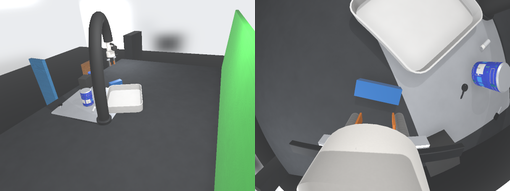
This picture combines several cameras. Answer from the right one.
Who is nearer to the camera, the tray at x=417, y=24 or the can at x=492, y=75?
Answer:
can
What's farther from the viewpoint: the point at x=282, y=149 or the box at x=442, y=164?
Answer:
point at x=282, y=149
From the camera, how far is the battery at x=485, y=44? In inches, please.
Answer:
9.9
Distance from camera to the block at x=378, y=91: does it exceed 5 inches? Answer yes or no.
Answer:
yes
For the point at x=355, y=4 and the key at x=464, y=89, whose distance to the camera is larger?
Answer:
key at x=464, y=89
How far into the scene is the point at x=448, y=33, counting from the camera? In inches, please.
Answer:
10.4
